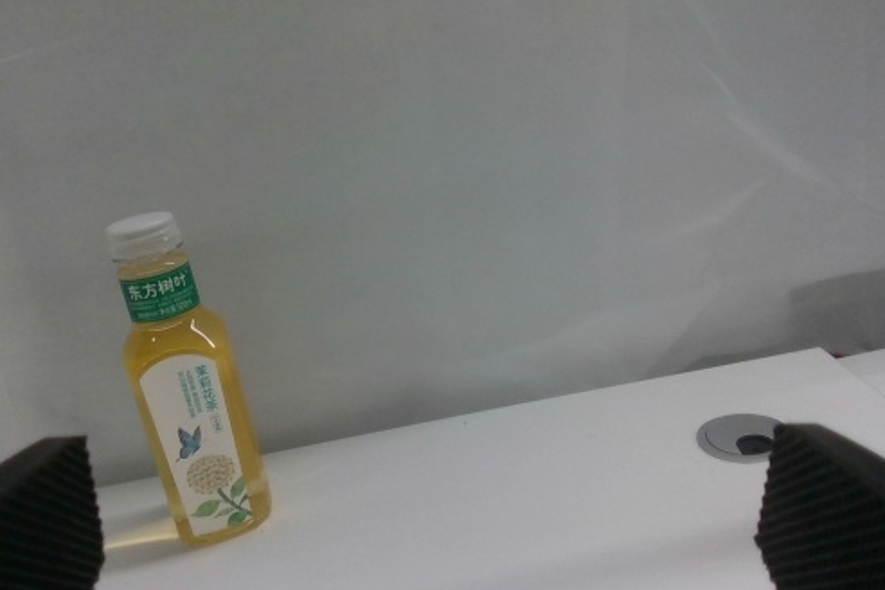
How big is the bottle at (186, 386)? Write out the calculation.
Real size: about 21.3 cm
Endpoints: (138, 217), (229, 537)
Size in pixels = sqrt((229 - 138)^2 + (537 - 217)^2) = 333 px
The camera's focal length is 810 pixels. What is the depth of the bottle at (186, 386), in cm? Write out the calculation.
Distance from the camera = focal length * real size / size in pixels = 810 * 21.3 / 333 = 51.8 cm
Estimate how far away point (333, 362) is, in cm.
63.2
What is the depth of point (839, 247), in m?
0.649
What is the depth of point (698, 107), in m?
0.599
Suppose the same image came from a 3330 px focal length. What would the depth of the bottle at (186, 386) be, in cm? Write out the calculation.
Distance from the camera = focal length * real size / size in pixels = 3330 * 21.3 / 333 = 213.0 cm
